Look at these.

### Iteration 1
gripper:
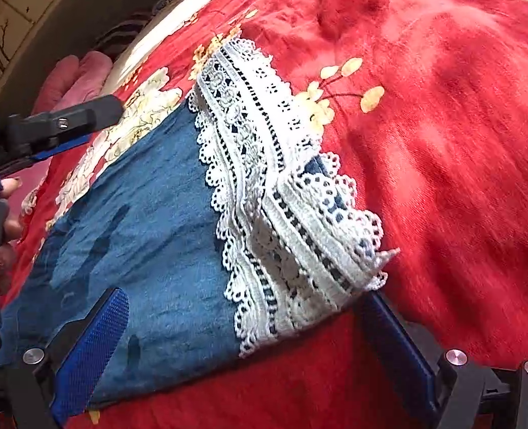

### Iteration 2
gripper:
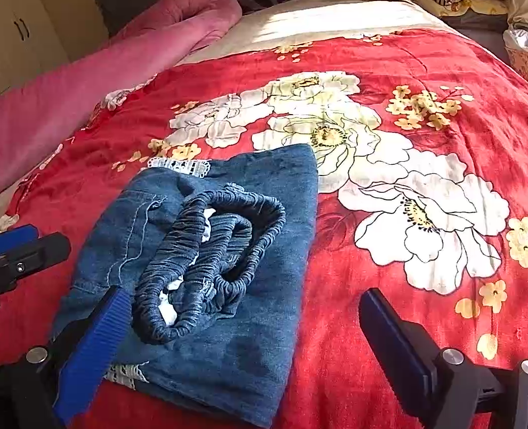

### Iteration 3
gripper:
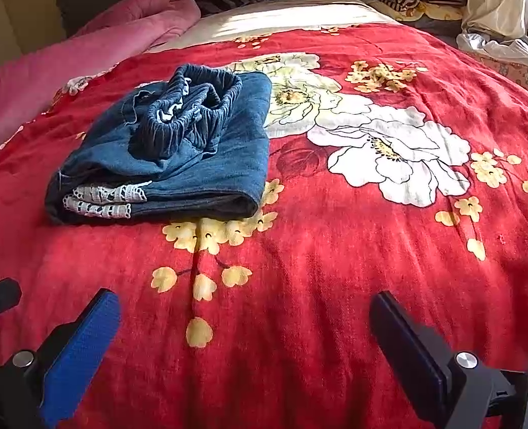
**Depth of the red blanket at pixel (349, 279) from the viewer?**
Maybe 6.5 inches.

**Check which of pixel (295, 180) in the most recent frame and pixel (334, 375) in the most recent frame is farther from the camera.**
It would be pixel (295, 180) in the most recent frame.

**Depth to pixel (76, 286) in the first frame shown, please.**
Maybe 8.4 inches.

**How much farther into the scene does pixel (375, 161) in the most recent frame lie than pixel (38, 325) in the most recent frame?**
2.5 inches.

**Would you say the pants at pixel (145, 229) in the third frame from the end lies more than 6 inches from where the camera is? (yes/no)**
Yes.

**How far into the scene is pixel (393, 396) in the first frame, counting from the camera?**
3.5 inches.

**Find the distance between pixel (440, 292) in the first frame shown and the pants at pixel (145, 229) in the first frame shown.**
It comes to 6.9 inches.

